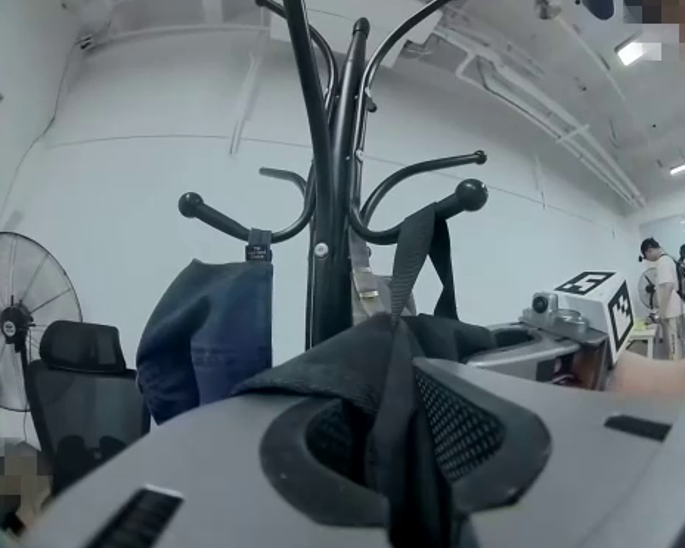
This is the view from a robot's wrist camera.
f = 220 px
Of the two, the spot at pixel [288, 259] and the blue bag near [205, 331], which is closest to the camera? The closer one is the blue bag near [205, 331].
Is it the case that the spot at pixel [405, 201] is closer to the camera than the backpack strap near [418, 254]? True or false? false
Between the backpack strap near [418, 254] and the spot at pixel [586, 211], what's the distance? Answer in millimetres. The distance is about 3565 mm.
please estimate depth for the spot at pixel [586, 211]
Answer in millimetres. Estimated at 1747 mm.
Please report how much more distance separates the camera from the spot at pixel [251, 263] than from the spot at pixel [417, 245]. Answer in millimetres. By about 42 mm.
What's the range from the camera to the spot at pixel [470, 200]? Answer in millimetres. Somewhere near 118 mm.
